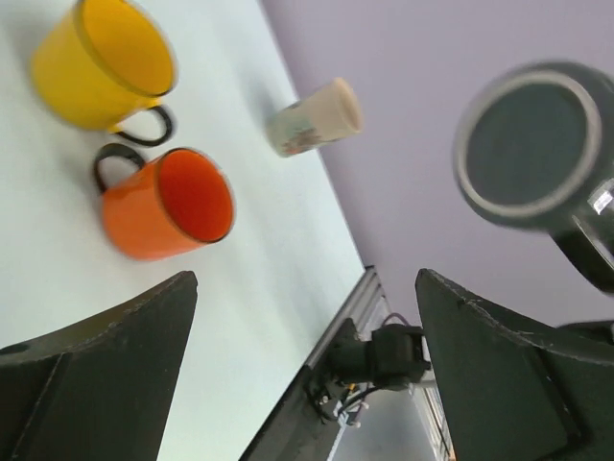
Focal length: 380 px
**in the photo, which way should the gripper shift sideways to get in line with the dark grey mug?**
Right.

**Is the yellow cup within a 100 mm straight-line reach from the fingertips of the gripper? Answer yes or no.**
No.

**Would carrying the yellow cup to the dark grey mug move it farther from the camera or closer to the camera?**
Closer.

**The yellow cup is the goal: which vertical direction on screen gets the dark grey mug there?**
Up.

